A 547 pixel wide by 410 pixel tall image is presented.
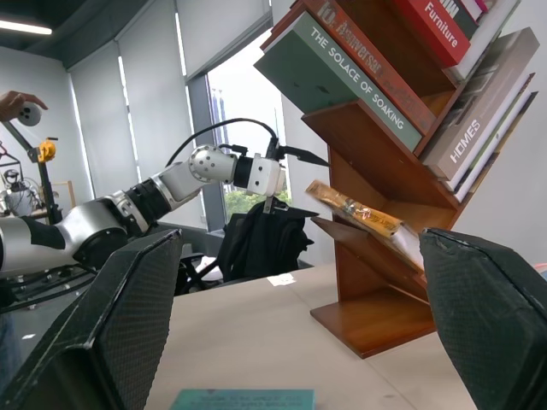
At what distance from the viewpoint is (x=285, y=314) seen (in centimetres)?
58.1

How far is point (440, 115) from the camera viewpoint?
42.8cm

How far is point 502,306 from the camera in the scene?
6.4 cm

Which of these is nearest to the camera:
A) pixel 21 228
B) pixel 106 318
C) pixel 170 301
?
pixel 106 318

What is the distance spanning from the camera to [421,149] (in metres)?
0.421

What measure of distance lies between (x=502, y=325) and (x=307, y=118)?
0.447 meters

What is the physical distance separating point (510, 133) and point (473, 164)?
77mm

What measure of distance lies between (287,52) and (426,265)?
368 mm

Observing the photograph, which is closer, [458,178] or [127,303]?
[127,303]

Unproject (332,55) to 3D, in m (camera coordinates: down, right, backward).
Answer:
(-0.168, 0.072, -0.377)

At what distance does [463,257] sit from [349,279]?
517mm

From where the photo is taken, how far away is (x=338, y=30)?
371mm

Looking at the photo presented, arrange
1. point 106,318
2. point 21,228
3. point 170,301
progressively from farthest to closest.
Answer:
point 21,228 > point 170,301 > point 106,318

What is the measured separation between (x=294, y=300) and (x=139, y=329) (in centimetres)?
59.1

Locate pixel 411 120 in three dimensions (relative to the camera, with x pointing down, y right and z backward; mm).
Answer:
(-103, 175, -411)

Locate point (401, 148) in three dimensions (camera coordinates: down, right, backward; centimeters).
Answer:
(-6.9, 16.1, -40.9)

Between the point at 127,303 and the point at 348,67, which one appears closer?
the point at 127,303

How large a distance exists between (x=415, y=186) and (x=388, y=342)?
21.4 centimetres

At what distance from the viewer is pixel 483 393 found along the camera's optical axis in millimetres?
71

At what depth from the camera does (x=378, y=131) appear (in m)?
0.408

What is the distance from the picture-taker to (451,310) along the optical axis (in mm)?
82

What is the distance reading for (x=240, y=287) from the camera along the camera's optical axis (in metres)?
0.737

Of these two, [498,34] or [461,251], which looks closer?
[461,251]
